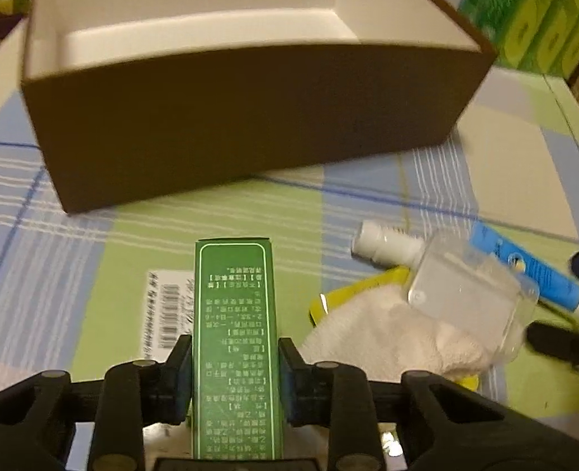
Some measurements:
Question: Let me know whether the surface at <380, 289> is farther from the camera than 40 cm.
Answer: nope

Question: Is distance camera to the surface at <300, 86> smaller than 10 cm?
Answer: nope

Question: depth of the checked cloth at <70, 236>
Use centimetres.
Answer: about 24.6 cm

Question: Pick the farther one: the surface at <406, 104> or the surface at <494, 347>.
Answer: the surface at <406, 104>

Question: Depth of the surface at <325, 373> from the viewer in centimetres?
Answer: about 10.5 cm

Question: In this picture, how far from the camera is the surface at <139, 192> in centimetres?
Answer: about 26.0 cm

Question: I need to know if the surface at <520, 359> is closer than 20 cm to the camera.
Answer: nope

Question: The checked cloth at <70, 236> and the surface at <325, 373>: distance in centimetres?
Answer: about 21.1 cm

